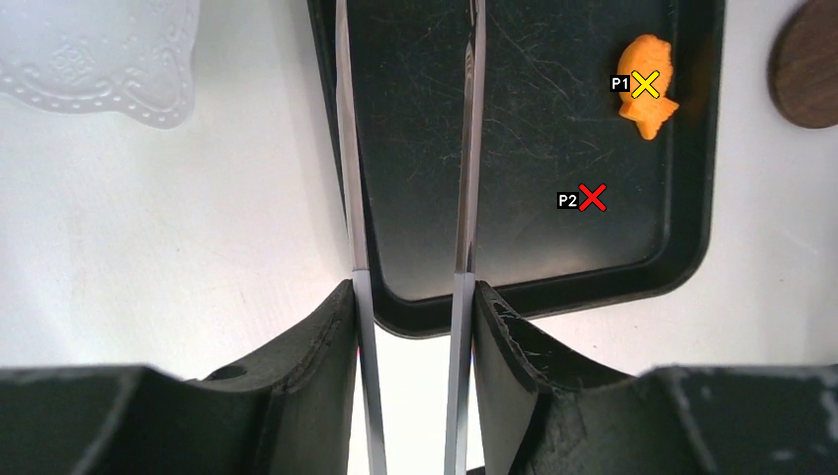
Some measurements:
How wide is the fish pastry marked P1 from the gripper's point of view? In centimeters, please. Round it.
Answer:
It's about 3 cm across.
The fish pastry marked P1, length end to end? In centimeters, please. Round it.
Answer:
Somewhere around 7 cm.
